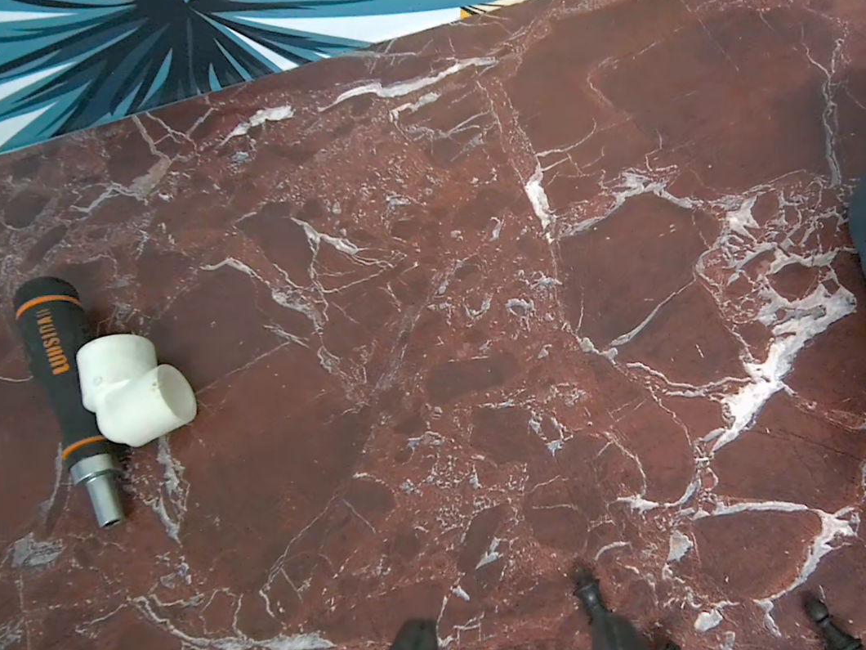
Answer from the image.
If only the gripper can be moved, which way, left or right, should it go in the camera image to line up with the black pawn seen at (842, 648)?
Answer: right
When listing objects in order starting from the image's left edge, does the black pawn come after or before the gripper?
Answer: after
